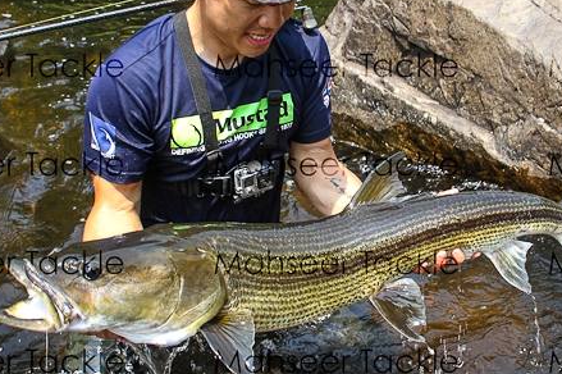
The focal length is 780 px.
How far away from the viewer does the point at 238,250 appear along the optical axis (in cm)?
332

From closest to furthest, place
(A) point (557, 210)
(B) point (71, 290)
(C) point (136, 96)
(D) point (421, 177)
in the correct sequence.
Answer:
(B) point (71, 290) < (C) point (136, 96) < (A) point (557, 210) < (D) point (421, 177)

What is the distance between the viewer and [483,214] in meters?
3.88

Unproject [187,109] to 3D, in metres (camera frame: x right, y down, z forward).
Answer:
(-0.43, -0.36, 3.59)

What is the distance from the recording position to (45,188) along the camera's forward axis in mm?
6410

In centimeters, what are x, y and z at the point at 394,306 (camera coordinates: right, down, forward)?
(57, 60, 387)

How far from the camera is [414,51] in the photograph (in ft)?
21.6

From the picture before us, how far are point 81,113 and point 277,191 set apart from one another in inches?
153

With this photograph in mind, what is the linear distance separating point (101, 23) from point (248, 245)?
720cm

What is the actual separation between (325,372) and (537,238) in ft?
7.10

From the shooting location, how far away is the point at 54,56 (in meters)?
8.79

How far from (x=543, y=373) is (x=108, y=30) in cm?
697

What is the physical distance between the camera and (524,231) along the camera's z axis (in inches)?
160

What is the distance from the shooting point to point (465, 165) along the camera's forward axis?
252 inches

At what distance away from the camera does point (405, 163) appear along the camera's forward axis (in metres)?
6.69

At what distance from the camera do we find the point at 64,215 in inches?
239

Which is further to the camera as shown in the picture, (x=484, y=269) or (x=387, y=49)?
(x=387, y=49)

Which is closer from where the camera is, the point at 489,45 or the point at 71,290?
the point at 71,290

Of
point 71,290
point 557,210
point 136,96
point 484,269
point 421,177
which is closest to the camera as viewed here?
point 71,290

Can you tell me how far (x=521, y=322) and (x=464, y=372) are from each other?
0.62m

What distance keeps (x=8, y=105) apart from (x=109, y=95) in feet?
15.3

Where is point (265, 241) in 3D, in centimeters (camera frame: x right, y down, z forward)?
(-6, 23, 338)

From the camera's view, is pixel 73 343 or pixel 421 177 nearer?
pixel 73 343
